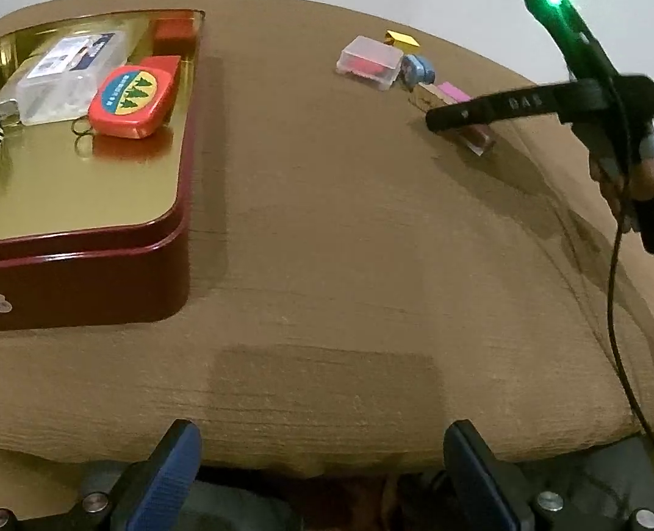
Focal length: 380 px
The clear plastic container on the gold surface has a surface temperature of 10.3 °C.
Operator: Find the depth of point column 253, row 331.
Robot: The estimated depth of point column 253, row 331 from the camera is 157 mm.
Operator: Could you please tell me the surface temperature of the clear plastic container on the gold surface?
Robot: Its surface temperature is 10.3 °C.
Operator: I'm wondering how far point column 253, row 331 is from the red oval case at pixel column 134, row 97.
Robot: The 3D distance between the red oval case at pixel column 134, row 97 and point column 253, row 331 comes to 149 mm.
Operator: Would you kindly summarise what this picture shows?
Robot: It shows a gripper's view of a brown cloth-covered surface with a red and gold box, some small colourful items and a black device with a green light.
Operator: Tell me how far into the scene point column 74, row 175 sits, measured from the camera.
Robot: The camera is separated from point column 74, row 175 by 179 mm.
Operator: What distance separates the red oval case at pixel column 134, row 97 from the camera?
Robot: From where the picture was taken, the red oval case at pixel column 134, row 97 is about 177 mm away.
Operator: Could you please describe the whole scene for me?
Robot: A surface covered in brown fabric holds a dark red box with a shiny gold top at the left, with a red item and a clear plastic container resting on it. Several small colourful objects sit near the far edge, and a black handheld device with a glowing green light reaches in from the right. Two dark gripper fingers are visible at the bottom.
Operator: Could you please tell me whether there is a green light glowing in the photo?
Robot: Yes, there is.
